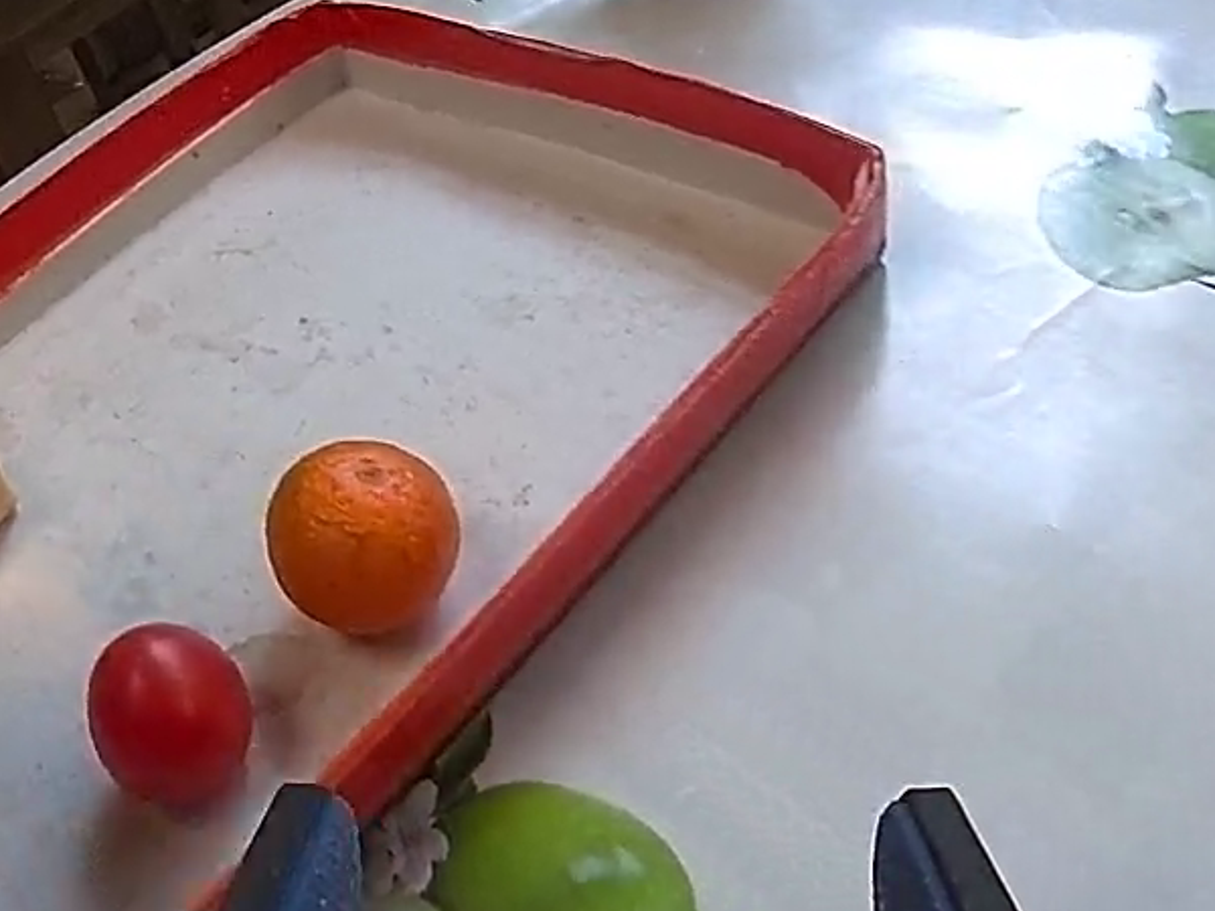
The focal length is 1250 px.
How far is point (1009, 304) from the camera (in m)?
0.269
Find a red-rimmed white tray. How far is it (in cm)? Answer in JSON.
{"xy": [535, 264], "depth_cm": 29.9}
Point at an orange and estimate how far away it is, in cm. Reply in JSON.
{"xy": [367, 529], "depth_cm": 21.6}
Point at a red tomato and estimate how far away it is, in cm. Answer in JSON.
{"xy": [165, 703], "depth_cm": 19.9}
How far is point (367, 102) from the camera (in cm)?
36.9
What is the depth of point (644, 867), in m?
0.197
